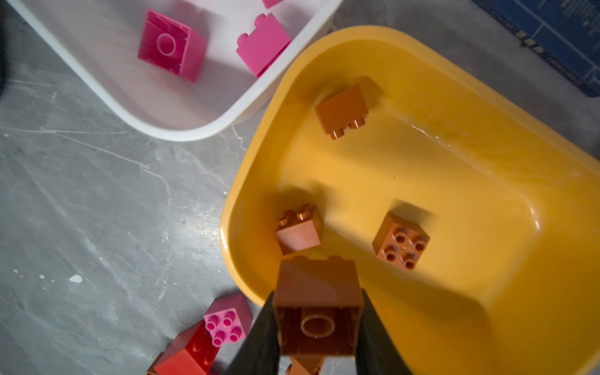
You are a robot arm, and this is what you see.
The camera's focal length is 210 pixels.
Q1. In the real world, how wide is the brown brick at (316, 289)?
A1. 3.1 cm

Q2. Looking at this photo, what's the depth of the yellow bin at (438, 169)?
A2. 17.4 cm

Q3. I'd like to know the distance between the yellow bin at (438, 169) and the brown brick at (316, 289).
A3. 15.0 cm

